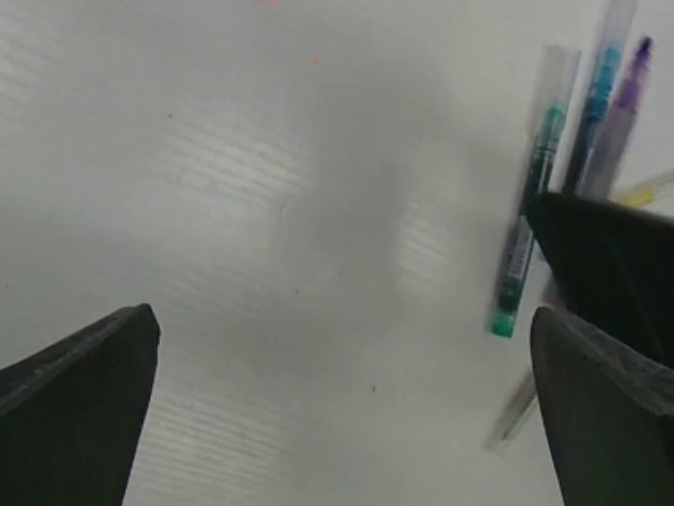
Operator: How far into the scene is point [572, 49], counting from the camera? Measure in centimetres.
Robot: 33.5 cm
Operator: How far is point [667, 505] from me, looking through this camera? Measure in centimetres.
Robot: 8.5 cm
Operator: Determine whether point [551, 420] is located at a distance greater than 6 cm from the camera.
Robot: yes
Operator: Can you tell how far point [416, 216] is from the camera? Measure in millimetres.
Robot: 305 mm
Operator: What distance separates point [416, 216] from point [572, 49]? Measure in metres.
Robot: 0.119 m
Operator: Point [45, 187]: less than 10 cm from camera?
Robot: no
